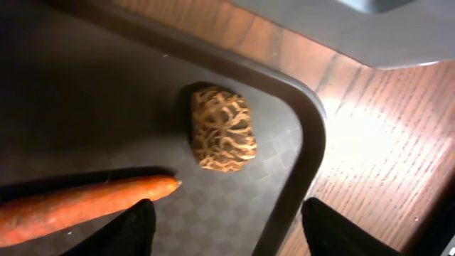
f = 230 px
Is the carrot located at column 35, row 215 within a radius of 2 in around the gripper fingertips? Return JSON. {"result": false}
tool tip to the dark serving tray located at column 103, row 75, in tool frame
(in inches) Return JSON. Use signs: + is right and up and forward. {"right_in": -3.2, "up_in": 1.5, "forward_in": 3.1}
